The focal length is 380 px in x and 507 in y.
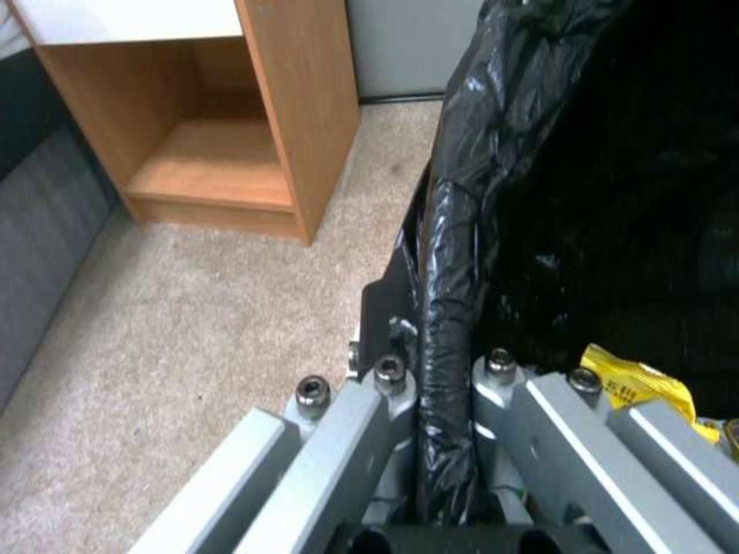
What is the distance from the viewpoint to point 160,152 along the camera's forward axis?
0.739 metres

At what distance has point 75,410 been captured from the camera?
517mm

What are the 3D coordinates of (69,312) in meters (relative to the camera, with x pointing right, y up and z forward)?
(-0.502, -0.040, 0.621)

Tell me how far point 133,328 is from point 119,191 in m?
0.220

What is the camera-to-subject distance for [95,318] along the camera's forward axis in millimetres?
608

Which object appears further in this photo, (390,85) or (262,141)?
(390,85)

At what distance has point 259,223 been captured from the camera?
2.155ft

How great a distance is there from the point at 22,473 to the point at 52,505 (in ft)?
0.231

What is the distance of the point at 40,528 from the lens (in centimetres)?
43.4

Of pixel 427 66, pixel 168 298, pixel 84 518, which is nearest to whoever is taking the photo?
pixel 84 518

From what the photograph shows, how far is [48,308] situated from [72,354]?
0.088m

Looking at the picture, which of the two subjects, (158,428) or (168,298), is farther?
(168,298)

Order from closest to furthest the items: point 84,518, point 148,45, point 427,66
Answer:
point 84,518, point 148,45, point 427,66

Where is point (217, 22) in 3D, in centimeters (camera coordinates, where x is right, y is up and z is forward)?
(-19.5, 25.0, 47.9)

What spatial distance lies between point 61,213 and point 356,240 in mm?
502

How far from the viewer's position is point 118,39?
0.522 meters

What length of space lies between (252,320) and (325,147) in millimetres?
274

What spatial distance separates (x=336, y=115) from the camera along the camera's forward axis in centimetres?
71.9

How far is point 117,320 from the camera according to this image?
1.966 ft

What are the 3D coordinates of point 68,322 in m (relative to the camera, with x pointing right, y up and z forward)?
(-0.496, -0.051, 0.611)

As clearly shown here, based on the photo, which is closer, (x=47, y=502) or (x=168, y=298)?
(x=47, y=502)

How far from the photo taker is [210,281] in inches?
24.37

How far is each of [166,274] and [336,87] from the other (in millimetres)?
400
